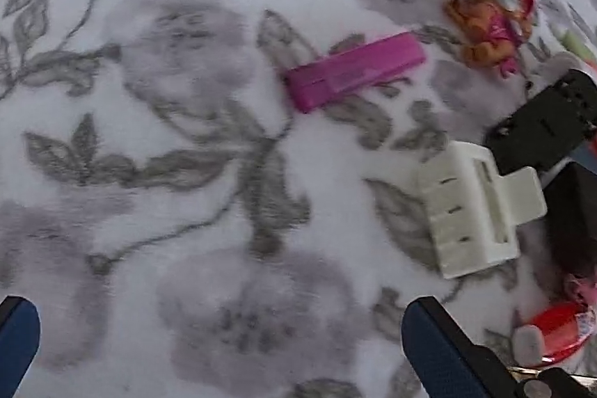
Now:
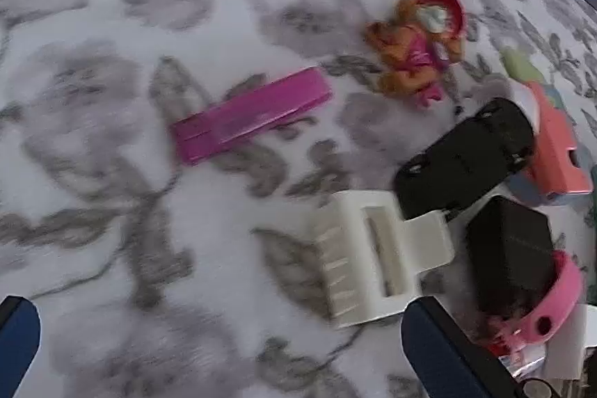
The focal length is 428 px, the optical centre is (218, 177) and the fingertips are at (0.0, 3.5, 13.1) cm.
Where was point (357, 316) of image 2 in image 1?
[462, 267]
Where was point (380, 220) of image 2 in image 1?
[482, 173]
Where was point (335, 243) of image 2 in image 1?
[440, 195]
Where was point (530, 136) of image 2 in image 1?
out of view
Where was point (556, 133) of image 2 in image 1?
out of view
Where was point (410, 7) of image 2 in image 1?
out of view
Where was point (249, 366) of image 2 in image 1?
[365, 316]
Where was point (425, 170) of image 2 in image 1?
[512, 133]
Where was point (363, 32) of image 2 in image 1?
[443, 6]
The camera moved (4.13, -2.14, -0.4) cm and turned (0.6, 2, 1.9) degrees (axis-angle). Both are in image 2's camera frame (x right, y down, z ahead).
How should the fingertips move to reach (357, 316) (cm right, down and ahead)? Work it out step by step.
Same point in image 1: (462, 267)
Lens distortion: too large to triangulate
Estimated depth ≈ 15.1 cm
Right of the camera ≈ 5.3 cm
Down from the camera ≈ 5.3 cm
From the fingertips = (right, down, depth) − fingertips = (5.3, 5.3, 15.1) − (0.0, 3.5, 13.1) = (5.3, 1.8, 2.0) cm
Between the fingers? no
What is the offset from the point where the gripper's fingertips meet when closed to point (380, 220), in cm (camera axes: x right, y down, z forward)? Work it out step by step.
Same point in image 1: (482, 173)
Lens distortion: too large to triangulate
Estimated depth ≈ 17.4 cm
Right of the camera ≈ 6.9 cm
Down from the camera ≈ 1.9 cm
From the fingertips = (right, down, depth) − fingertips = (6.9, 1.9, 17.4) − (0.0, 3.5, 13.1) = (6.9, -1.6, 4.3) cm
Between the fingers? no
